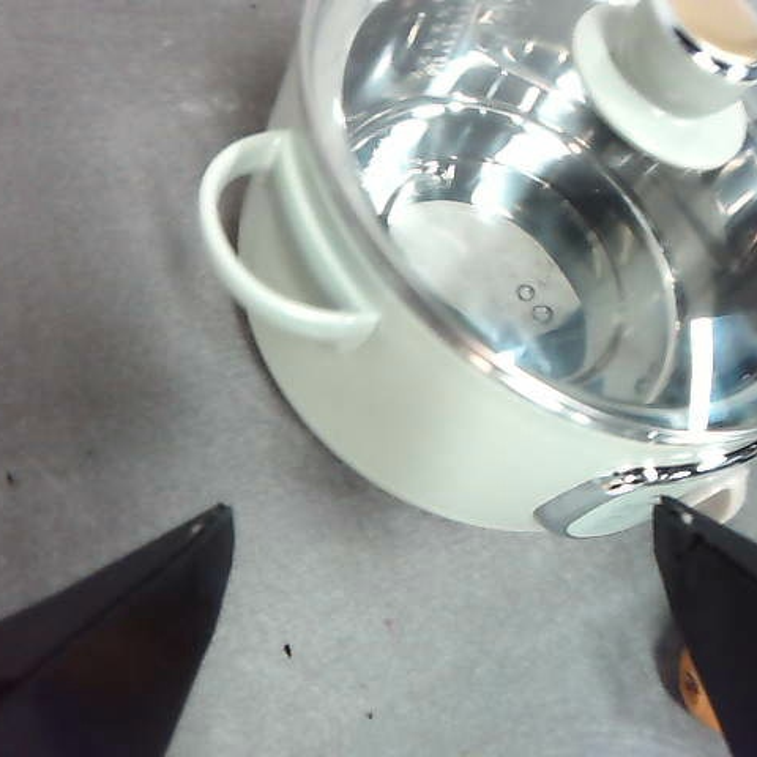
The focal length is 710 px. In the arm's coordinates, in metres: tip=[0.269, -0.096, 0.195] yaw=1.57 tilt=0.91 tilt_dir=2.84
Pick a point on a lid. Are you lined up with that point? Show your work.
Lid: at (606, 196)
Where the gripper would land, going straight down: (282, 656)
Gap right in the image ≈ 0.140 m
Gap up in the image ≈ 0.230 m
Image right, in the arm's axes = (cos(yaw), sin(yaw)) = (cos(1.57), sin(1.57)) = (0.001, 1.000)
Image up, in the arm's axes = (-sin(yaw), cos(yaw)) = (-1.000, 0.001)
Move = gap right · image right + gap up · image up = 0.140 · (0.001, 1.000) + 0.230 · (-1.000, 0.001) = (-0.230, 0.140) m
Target = tip + move = (0.269, -0.096) + (-0.230, 0.140) = (0.039, 0.044) m
Distance to move = √((-0.230)² + 0.140²) = 0.269 m
Lined up (within 0.02 m)? 0.269 ≥ 0.02, so no
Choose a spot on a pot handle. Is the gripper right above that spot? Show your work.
Pot handle: at (265, 153)
Where the gripper would land, going straight down: (282, 656)
Gap right in the image ≈ -0.039 m
Gap up in the image ≈ 0.139 m
Image right, in the arm's axes = (cos(yaw), sin(yaw)) = (cos(1.57), sin(1.57)) = (0.001, 1.000)
Image up, in the arm's axes = (-sin(yaw), cos(yaw)) = (-1.000, 0.001)
Move = gap right · image right + gap up · image up = -0.039 · (0.001, 1.000) + 0.139 · (-1.000, 0.001) = (-0.139, -0.039) m
Target = tip + move = (0.269, -0.096) + (-0.139, -0.039) = (0.130, -0.135) m
Distance to move = √((-0.139)² + (-0.039)²) = 0.144 m
Lined up (within 0.02 m)? 0.144 ≥ 0.02, so no
